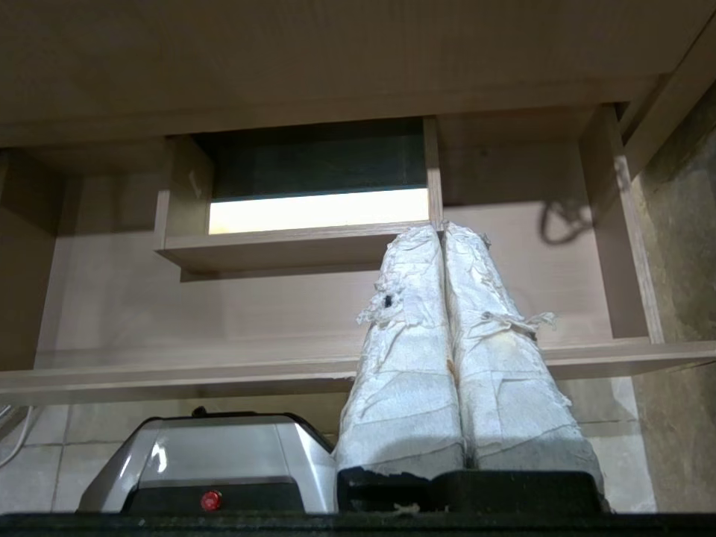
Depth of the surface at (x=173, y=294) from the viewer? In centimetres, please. 70.8
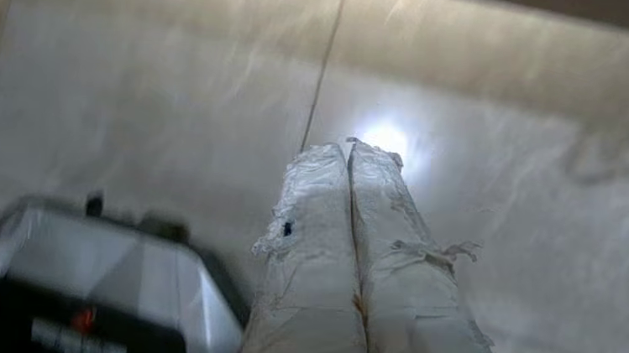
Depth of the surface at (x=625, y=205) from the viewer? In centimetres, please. 72.0
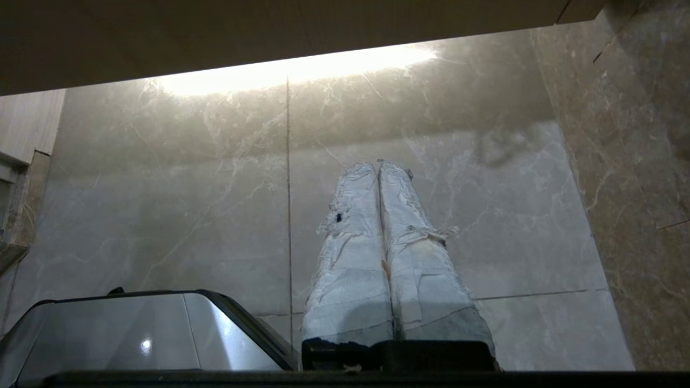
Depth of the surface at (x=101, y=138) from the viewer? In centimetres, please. 73.0
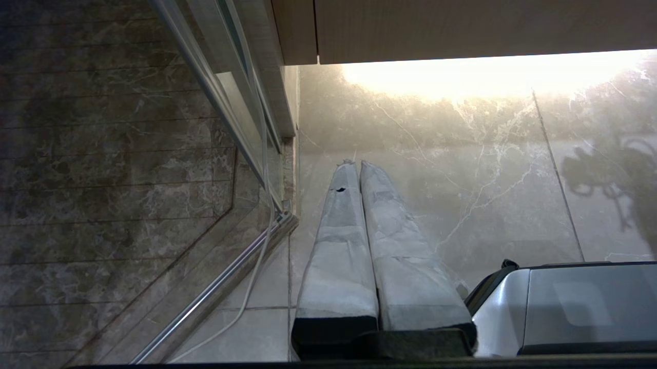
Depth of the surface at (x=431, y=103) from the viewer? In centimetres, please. 86.3
